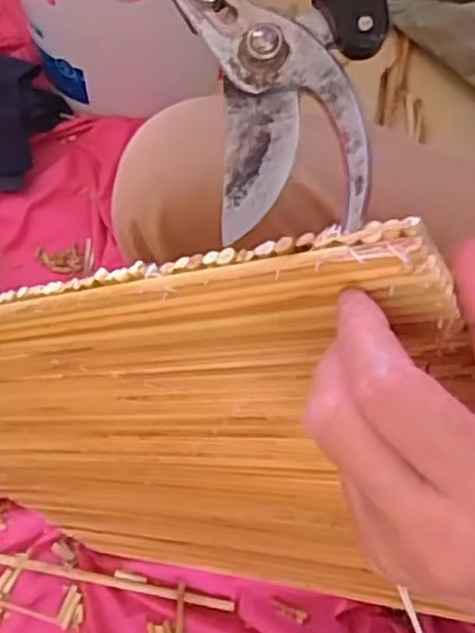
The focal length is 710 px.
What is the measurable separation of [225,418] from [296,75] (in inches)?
6.97

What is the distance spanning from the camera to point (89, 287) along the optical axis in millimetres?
288

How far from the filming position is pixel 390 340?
0.213 meters

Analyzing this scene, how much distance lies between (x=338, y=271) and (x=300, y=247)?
1.5 cm

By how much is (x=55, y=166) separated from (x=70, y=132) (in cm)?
5.9

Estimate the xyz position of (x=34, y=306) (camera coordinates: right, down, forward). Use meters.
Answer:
(-0.090, -0.005, 0.305)

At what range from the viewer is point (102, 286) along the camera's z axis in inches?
11.21

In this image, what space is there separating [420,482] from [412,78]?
2.628ft

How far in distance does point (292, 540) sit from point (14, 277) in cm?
47.8

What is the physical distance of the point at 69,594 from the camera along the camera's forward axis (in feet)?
2.112

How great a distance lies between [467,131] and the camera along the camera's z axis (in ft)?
3.068

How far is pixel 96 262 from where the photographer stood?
79.8cm

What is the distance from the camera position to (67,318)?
0.305 metres

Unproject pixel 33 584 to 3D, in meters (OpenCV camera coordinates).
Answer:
(-0.186, 0.239, 0.639)

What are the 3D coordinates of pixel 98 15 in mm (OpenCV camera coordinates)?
(-149, -322, 728)

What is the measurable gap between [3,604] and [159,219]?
0.456 meters

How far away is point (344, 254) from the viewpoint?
231mm

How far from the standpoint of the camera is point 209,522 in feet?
1.624
